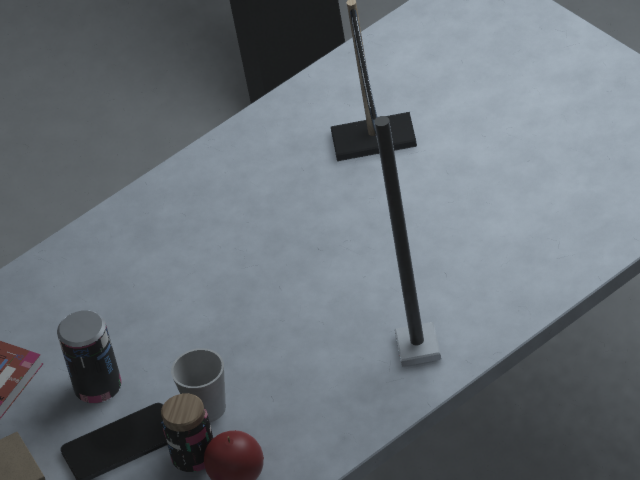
Q: Report the depth value at the can @ (89,356). Use cm. No need to be exact. Tell me briefly.
A: Relative to the camera, the can @ (89,356) sits at a depth of 357 cm.
Q: Would you say the phone @ (115,443) lies more than 800 cm from where the camera is? Yes or no?
A: No
Q: Does point (583,418) lie farther from the camera than the cup @ (202,379)? Yes or no?
A: Yes
Q: distance from camera to the jar @ (186,431), in cm? No need to be exact. Tell me briefly.
A: The camera sees the jar @ (186,431) at a depth of 347 cm.
Q: Tell me the distance between point (76,381) and the phone @ (115,443). Use cm. No need to be exact. Tell me briefly.
A: Straight-line distance, point (76,381) to the phone @ (115,443): 11 cm.
Q: Calculate the distance from the cup @ (202,379) to the can @ (89,356). Use cm. No need to be exact. Tell me briefly.
A: Going straight from the cup @ (202,379) to the can @ (89,356) covers 16 cm.
